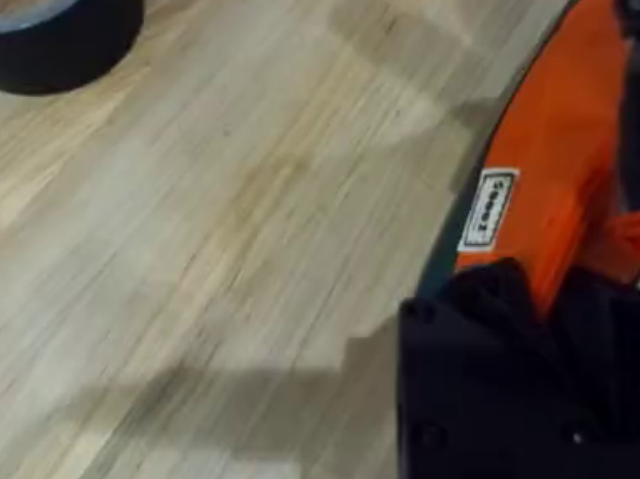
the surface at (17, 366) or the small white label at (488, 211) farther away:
The surface at (17, 366).
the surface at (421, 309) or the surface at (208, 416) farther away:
The surface at (208, 416).
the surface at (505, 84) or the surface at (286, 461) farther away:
The surface at (505, 84).
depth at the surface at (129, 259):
27.6cm.
